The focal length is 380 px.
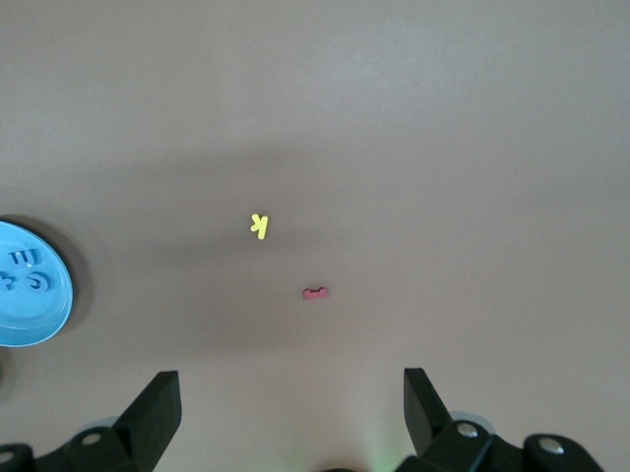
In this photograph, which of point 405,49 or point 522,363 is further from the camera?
point 522,363

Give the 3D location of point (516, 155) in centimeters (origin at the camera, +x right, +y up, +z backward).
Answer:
(26.9, 11.0, -51.1)

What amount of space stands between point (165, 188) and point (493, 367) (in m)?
0.578

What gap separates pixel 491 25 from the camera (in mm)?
459

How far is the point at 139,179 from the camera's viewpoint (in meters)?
0.514

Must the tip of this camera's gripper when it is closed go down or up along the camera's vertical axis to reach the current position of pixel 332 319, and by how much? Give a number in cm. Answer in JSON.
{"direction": "down", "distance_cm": 6.6}

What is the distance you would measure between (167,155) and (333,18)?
0.273 metres

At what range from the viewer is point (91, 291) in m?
0.567

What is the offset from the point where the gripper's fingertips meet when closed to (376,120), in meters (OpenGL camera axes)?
(0.088, 0.212, -0.330)

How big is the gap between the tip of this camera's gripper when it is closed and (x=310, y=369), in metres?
0.477

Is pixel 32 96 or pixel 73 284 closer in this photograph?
pixel 32 96

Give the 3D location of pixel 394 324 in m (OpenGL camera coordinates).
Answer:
(0.120, -0.134, -0.591)

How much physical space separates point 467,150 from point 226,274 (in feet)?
1.241

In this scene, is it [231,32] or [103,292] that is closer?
[231,32]

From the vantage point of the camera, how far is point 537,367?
0.621 meters

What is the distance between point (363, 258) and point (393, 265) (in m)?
0.046

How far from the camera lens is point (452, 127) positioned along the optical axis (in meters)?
0.498

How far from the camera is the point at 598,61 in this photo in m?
0.474

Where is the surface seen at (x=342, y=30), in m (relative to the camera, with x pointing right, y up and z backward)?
(0.030, 0.251, -0.460)

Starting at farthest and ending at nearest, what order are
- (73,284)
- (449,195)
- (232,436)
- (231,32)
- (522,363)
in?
(232,436) → (522,363) → (73,284) → (449,195) → (231,32)

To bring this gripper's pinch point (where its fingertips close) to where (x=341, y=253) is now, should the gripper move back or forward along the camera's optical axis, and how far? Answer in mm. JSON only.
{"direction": "forward", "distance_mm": 388}

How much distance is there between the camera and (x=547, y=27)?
461 mm

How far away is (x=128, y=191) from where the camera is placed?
520 millimetres

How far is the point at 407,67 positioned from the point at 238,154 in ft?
0.795

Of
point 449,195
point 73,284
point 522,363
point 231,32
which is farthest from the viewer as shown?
point 522,363

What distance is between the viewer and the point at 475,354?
611 millimetres

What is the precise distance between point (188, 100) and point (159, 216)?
6.42 inches
